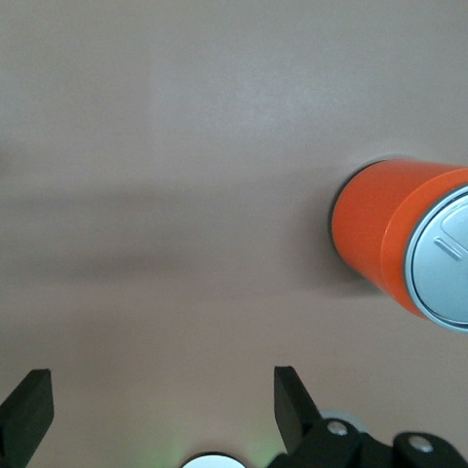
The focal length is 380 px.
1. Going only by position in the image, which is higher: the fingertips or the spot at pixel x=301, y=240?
the spot at pixel x=301, y=240
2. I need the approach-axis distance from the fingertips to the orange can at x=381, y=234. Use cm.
26.1 cm
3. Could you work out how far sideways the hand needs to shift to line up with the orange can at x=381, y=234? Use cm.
right 23.0 cm
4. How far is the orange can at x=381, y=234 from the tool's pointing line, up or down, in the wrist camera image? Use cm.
up 3.1 cm
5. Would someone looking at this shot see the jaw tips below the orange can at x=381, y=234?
yes
